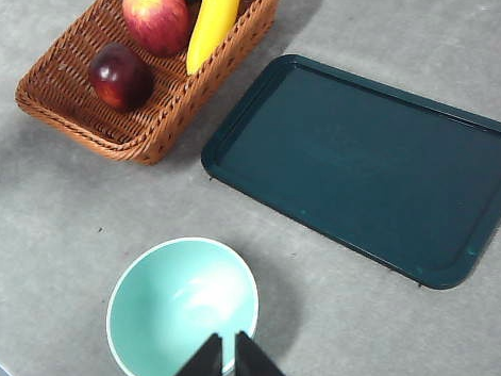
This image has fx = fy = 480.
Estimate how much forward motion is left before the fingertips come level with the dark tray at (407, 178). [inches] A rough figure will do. 12
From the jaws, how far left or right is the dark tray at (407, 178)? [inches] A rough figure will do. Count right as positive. 6
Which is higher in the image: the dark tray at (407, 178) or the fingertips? the dark tray at (407, 178)
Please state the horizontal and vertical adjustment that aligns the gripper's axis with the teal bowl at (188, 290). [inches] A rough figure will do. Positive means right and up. (-1, -5)
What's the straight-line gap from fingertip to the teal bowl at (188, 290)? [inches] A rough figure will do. 12
